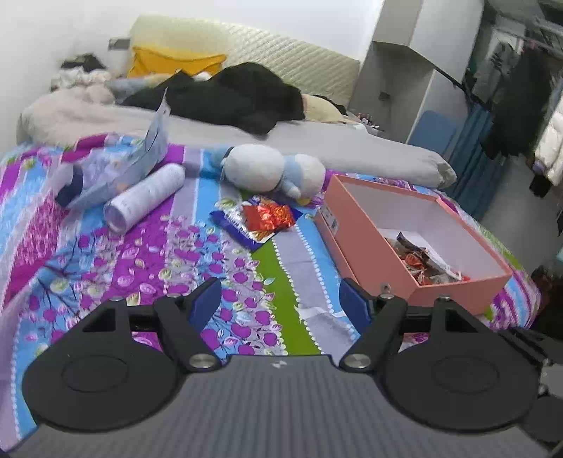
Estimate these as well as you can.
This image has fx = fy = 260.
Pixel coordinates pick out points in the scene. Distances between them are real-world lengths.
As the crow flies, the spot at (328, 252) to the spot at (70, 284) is 43.1 centimeters.
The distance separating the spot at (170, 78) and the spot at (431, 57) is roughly 187.8 centimeters.
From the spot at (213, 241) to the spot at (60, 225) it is 27.7 centimeters.
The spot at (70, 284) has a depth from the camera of 25.4 centimeters.
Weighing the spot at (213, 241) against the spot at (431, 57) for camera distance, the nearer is the spot at (213, 241).
